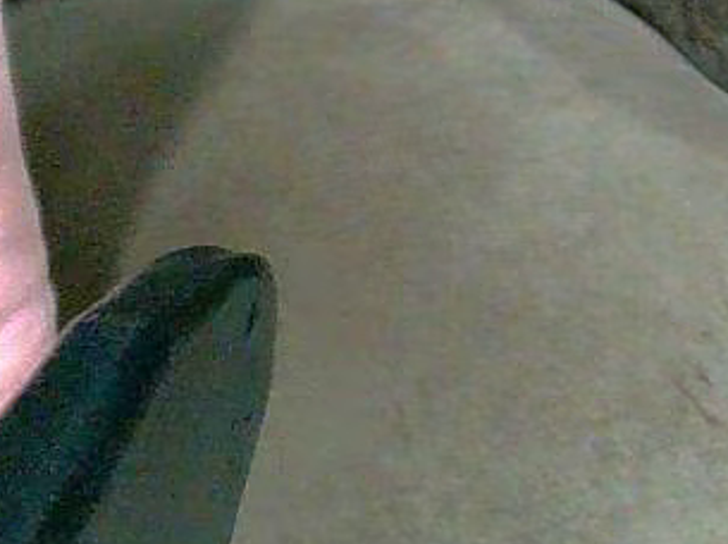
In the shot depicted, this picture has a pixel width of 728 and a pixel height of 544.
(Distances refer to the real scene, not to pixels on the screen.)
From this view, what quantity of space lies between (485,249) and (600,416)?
0.357 ft

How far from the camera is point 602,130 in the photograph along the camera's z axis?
0.553 meters

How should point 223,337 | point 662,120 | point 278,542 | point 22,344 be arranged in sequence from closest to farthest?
1. point 223,337
2. point 22,344
3. point 278,542
4. point 662,120

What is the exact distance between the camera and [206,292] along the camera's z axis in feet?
0.295

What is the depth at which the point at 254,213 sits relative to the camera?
54.5cm

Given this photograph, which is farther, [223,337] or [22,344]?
[22,344]

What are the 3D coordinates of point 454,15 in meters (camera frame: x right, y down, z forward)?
(0.059, -0.167, 0.616)

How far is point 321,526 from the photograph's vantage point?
461 mm

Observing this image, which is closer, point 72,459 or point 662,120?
point 72,459

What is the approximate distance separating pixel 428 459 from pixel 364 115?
0.212m

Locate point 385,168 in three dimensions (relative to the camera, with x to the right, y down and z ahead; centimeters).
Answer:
(1.3, -5.9, 55.1)

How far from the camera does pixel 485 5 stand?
0.619 m

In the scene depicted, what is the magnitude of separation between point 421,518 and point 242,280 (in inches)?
14.95

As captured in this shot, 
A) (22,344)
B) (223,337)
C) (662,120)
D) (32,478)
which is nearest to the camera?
(32,478)

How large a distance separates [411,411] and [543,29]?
0.889ft

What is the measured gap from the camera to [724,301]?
492mm

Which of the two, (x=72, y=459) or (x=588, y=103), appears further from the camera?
(x=588, y=103)

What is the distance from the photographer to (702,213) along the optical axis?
20.43 inches

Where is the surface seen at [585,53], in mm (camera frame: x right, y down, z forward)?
(139, -138, 588)

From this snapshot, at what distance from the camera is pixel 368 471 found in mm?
469

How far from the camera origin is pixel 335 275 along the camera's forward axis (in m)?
0.519

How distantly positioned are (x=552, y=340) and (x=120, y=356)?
0.429 m

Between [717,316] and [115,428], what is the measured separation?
1.522 ft
